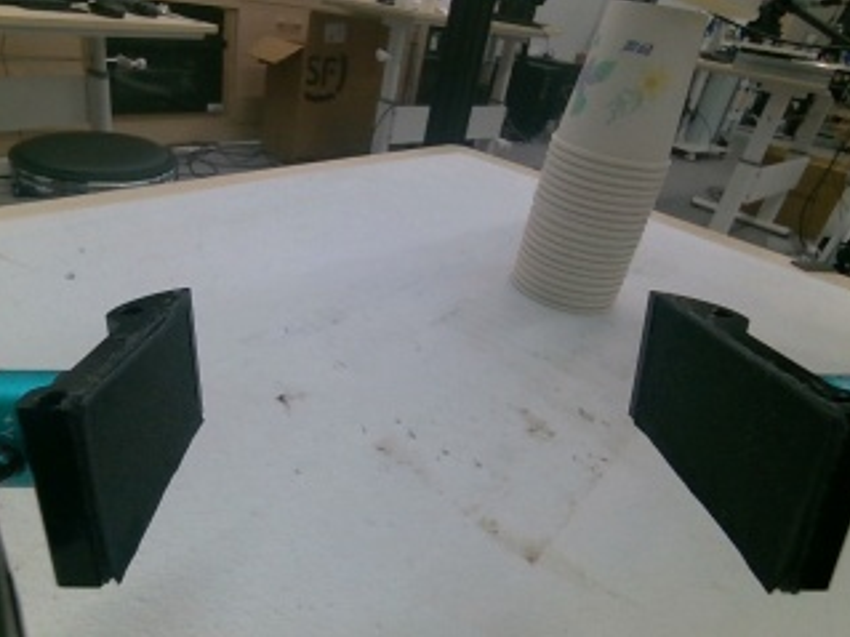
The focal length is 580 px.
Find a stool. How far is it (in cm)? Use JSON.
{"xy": [73, 163], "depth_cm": 110.0}
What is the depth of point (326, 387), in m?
0.271
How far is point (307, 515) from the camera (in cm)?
20.5
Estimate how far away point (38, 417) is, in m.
0.062
